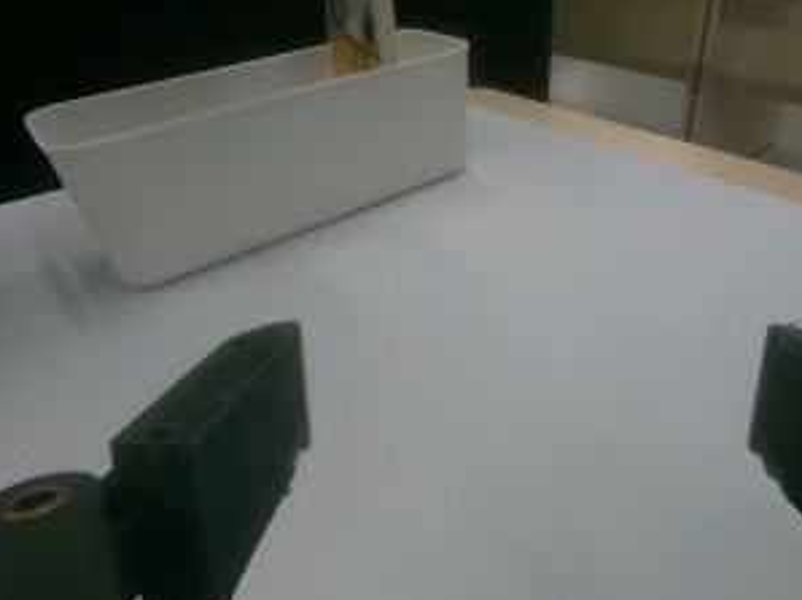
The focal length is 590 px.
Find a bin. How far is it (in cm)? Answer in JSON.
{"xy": [257, 154], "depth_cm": 35.6}
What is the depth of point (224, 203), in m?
0.358
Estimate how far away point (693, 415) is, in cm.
25.4
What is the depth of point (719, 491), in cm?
22.3
